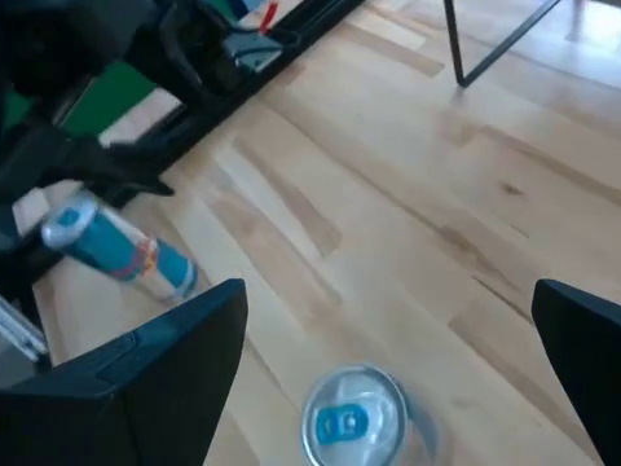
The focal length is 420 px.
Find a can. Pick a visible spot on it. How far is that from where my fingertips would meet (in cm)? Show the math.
Where the fingertips would meet: at (403, 303), depth ≈ 10.9 cm
Can: at (86, 231), depth ≈ 33.1 cm
Forward = object depth - fingertip depth = 33.1 - 10.9 = 22.2 cm
Right of the fingertips ≈ -22.9 cm
Down from the fingertips ≈ -1.9 cm
Total distance = sqrt(forward^2 + right^2 + down^2) = sqrt(22.2^2 + (-22.9)^2 + (-1.9)^2) = 32.0 cm
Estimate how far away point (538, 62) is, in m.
0.438
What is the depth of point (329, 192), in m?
0.445
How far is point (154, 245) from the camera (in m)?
0.391
